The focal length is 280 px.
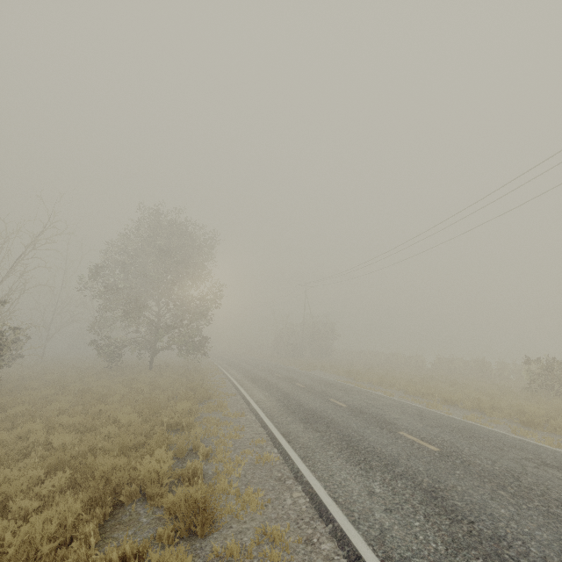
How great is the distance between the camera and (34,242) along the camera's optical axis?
54.6ft

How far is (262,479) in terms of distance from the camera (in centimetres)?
627

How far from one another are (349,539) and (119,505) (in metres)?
4.31

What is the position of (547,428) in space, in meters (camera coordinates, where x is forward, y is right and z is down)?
(10.09, 9.57, 5.28)

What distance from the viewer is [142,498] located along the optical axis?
552 centimetres

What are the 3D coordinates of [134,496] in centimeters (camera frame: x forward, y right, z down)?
(550, -286, 422)

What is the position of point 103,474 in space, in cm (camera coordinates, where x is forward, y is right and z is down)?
(581, -368, 400)

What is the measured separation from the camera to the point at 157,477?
556cm

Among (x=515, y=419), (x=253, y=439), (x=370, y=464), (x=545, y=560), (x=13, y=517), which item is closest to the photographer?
(x=545, y=560)

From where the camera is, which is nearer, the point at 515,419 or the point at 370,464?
the point at 370,464

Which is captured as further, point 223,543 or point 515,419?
point 515,419

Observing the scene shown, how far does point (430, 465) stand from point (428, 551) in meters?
2.88

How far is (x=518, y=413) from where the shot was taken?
11625mm

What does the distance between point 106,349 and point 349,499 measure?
2342 centimetres

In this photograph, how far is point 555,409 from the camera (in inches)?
453

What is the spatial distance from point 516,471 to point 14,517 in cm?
970

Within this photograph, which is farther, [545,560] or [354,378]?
[354,378]

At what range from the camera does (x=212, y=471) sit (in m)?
6.57

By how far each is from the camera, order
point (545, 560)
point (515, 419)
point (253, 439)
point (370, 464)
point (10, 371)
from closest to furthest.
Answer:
point (545, 560) → point (370, 464) → point (253, 439) → point (515, 419) → point (10, 371)

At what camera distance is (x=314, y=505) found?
5184 mm

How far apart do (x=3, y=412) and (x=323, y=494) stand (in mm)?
12918

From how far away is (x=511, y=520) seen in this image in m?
4.48
